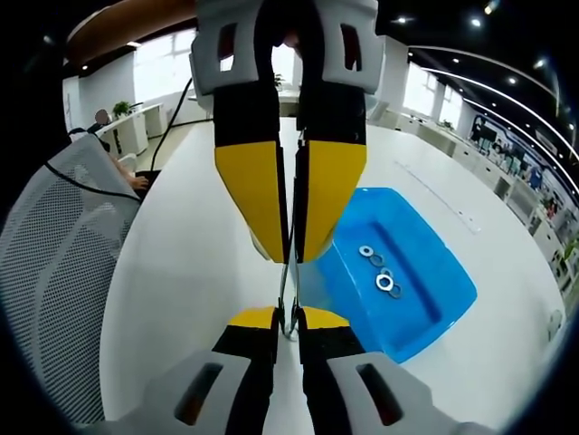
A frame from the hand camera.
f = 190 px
How distant is the surface at (380, 173) from the surface at (274, 250)? 38 cm
In this image, which is closer: the surface at (443, 161) or the surface at (274, 250)? The surface at (274, 250)
What depth would a depth sensor at the camera report for the surface at (317, 207)? 7 cm
Check whether the distance from the camera to the surface at (374, 198) exceeds 30 cm. Yes or no? No
So how far is the surface at (327, 204) from the surface at (374, 198)? 17 cm
If I'm looking through this camera, how far away is the surface at (346, 232)? 22 cm
Give me the range from the camera to the surface at (327, 204). 7 cm
